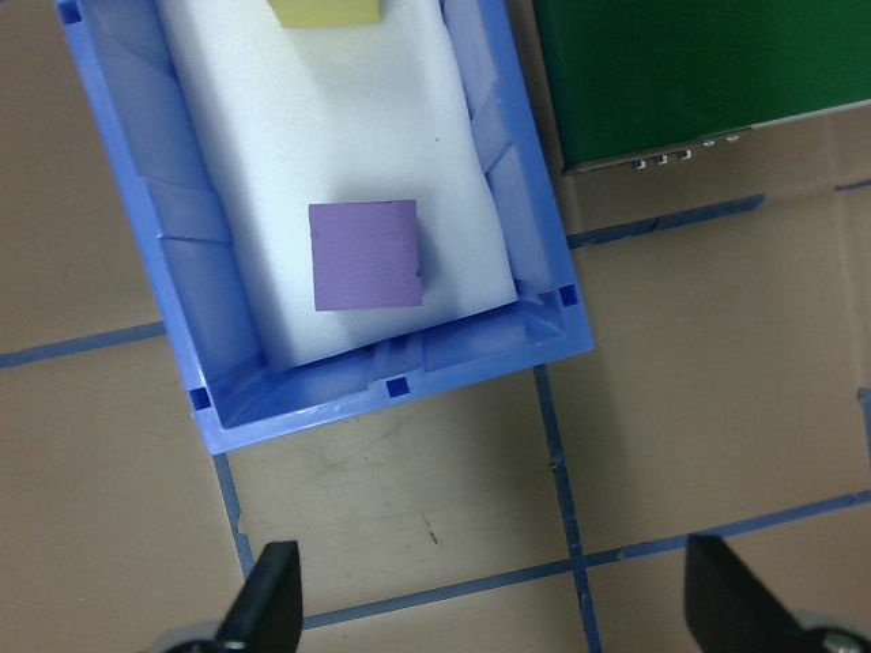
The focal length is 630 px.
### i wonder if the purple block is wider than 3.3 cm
yes

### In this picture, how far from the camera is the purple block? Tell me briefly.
Roughly 35.5 cm.

